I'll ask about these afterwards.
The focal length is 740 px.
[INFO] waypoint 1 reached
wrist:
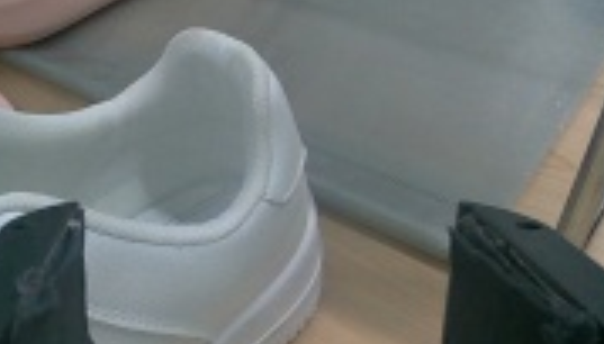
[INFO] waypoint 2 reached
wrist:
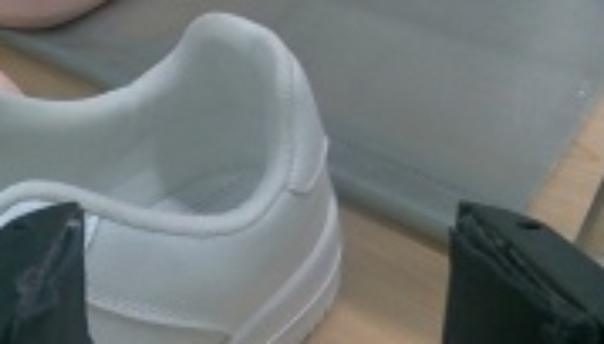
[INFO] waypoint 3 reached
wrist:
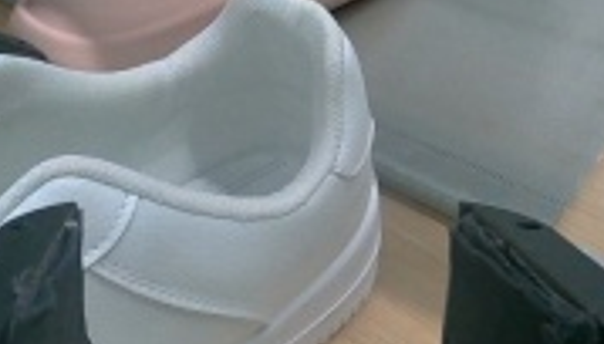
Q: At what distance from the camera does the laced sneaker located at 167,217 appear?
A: 6.6 inches.
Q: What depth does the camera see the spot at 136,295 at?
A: 6.5 inches.
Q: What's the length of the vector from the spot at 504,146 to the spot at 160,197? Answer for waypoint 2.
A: 6.0 inches.
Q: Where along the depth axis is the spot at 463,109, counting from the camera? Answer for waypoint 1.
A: 14.2 inches.
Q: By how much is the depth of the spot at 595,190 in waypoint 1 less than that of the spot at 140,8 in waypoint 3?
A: 3.9 inches.
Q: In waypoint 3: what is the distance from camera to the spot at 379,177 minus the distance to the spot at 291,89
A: 2.9 inches.
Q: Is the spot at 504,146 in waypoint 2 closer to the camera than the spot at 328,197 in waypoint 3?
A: No.
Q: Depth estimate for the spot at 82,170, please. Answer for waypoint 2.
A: 9.2 inches.
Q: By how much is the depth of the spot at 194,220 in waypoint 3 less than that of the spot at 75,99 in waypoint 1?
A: 7.8 inches.
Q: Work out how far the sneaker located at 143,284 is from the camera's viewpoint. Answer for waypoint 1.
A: 7.4 inches.
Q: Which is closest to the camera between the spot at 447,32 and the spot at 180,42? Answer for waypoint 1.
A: The spot at 180,42.
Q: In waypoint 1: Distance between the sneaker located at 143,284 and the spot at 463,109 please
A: 8.5 inches.
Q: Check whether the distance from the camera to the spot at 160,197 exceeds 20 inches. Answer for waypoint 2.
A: No.
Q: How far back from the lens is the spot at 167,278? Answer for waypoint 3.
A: 6.7 inches.
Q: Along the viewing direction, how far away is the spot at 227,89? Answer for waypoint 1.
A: 9.0 inches.
